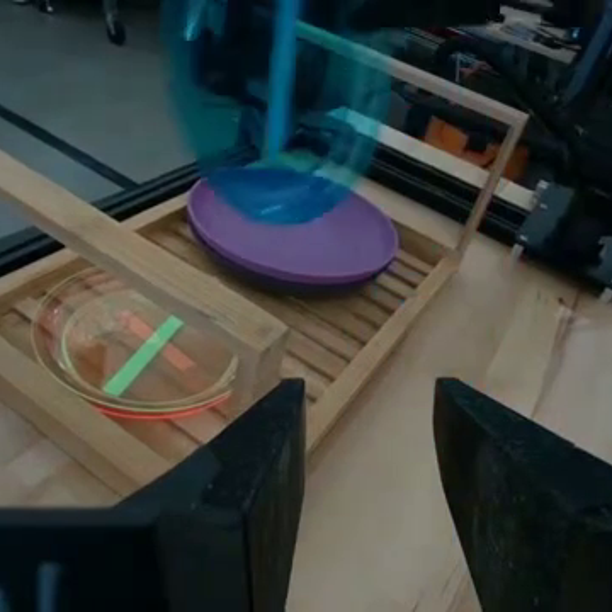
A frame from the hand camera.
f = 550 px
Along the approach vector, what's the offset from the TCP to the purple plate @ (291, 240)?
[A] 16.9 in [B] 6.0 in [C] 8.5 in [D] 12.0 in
[A]
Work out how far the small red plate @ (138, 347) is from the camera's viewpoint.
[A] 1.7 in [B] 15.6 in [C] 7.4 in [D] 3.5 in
[B]
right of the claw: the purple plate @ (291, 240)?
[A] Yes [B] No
[B]
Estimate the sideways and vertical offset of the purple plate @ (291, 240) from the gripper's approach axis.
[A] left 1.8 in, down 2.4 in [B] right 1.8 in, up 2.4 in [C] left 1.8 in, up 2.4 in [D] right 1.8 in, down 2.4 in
[A]
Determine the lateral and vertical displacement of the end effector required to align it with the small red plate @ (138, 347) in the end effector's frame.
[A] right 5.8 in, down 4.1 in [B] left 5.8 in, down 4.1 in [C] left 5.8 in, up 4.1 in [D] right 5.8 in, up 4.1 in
[B]
